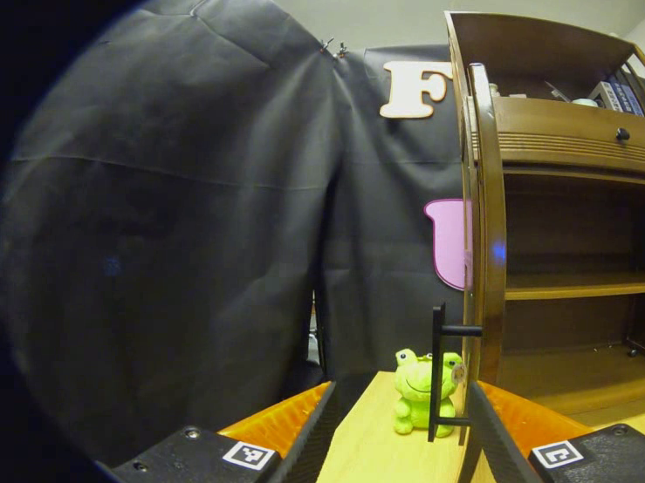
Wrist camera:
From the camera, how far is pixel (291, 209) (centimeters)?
61.9 cm
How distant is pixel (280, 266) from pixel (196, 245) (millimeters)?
189 mm
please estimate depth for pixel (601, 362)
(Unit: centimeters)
37.7 cm
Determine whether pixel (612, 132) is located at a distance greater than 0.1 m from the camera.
yes
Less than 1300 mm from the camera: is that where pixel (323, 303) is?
yes
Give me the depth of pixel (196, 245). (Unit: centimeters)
44.6 cm
